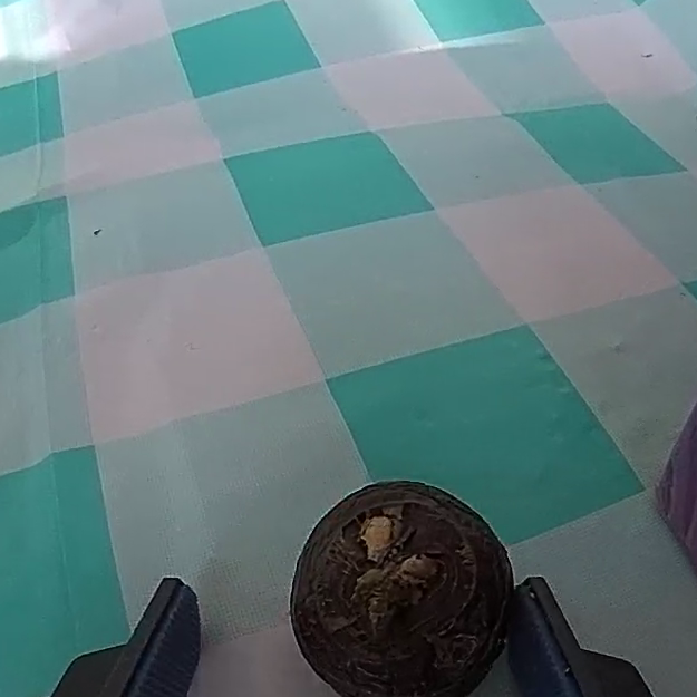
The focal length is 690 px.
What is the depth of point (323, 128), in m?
0.24
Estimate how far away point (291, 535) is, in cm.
13.9
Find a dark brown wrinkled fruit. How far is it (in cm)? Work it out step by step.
Pixel: (400, 586)
Edges: (296, 575), (504, 619)
Apparent size = √((504 - 296)² + (619 - 575)²) = 213 px
Physical size ≈ 3.5 cm
Depth = focal length · physical size / apparent size = 690 · 3.5 / 213 = 11.3 cm
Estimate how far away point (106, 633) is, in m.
0.12
